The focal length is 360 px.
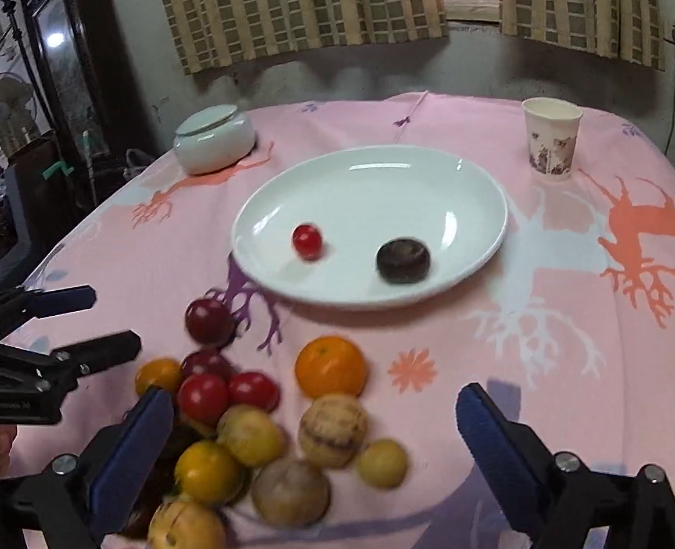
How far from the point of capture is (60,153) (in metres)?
1.380

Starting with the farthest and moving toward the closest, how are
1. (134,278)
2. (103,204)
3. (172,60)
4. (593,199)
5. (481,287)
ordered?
(172,60) > (103,204) > (134,278) > (593,199) > (481,287)

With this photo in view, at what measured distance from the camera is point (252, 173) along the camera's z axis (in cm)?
48.5

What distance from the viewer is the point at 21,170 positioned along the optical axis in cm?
124.4

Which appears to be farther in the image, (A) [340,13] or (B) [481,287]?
(A) [340,13]

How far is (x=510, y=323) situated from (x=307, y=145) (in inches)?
15.30

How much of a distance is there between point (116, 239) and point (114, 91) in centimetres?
118.4

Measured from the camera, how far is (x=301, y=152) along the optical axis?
0.488 m

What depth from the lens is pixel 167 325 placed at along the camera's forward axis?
29.3 centimetres

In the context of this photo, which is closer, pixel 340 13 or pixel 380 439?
pixel 380 439

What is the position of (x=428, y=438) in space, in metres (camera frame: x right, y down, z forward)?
(0.054, 0.094, 0.187)

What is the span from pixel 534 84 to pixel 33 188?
2.213 metres

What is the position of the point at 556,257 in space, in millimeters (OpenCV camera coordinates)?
(186, -16, 263)

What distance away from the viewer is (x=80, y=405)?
0.237m

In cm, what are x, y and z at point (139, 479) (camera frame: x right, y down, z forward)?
(-5.2, 5.4, 7.3)

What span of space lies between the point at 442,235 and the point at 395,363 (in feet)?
0.443

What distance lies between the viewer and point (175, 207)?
0.459m

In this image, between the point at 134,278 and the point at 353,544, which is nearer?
the point at 353,544

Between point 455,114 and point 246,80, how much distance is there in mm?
917

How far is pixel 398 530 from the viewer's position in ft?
0.492

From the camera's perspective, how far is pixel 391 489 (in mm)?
168

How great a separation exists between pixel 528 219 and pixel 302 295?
0.747 feet

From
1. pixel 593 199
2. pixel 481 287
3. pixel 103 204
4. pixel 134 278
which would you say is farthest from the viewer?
pixel 103 204
